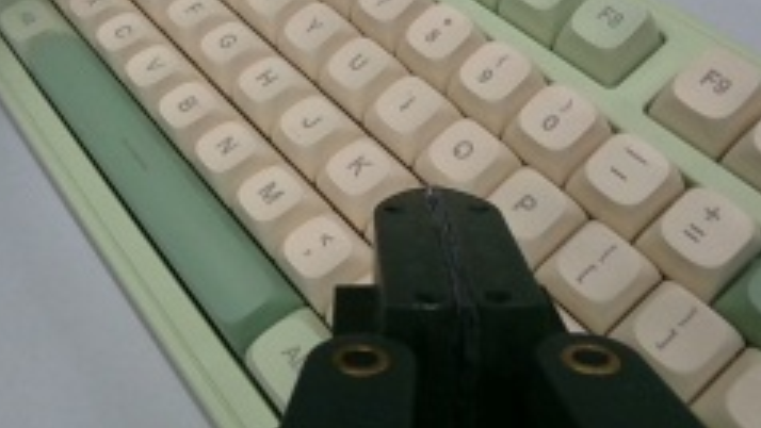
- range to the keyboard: 18.7 cm
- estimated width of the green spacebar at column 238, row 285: 1.8 cm
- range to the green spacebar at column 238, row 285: 15.0 cm
